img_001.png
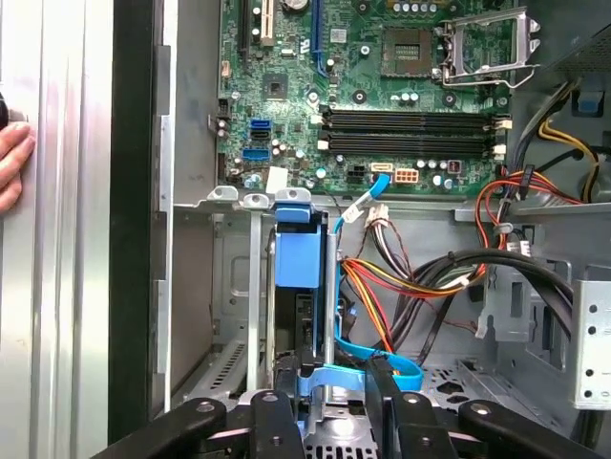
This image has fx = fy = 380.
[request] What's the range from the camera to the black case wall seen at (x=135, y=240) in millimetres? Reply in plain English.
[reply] About 171mm from the camera.
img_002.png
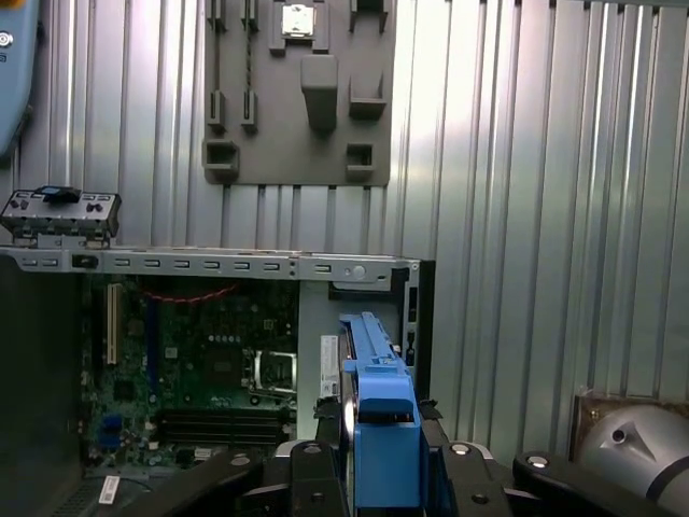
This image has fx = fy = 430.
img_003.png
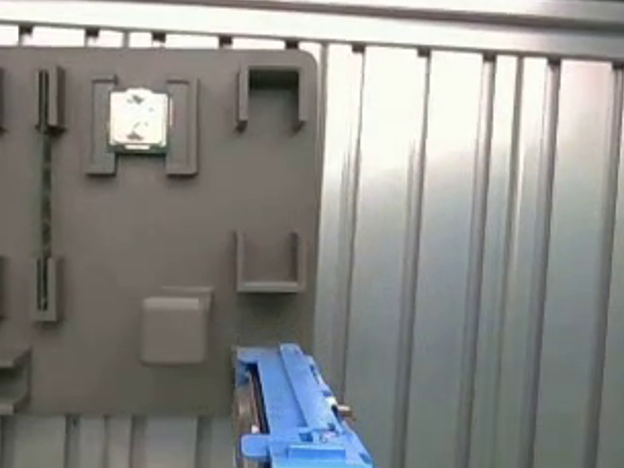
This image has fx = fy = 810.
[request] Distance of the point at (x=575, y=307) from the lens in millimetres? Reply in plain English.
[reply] Somewhere near 506mm.
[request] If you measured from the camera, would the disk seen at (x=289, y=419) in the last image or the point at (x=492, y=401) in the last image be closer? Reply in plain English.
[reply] Closer: the disk seen at (x=289, y=419) in the last image
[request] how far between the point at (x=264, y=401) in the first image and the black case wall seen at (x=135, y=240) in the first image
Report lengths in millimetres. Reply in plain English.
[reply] Roughly 102mm.
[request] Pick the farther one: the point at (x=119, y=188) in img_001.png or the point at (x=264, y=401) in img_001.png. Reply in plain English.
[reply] The point at (x=119, y=188) in img_001.png is more distant.
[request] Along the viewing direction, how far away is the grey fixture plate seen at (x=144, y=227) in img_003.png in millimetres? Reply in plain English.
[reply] Around 468mm.
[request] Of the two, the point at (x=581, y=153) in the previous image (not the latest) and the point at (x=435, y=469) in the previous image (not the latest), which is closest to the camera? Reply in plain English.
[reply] The point at (x=435, y=469) in the previous image (not the latest), I think.
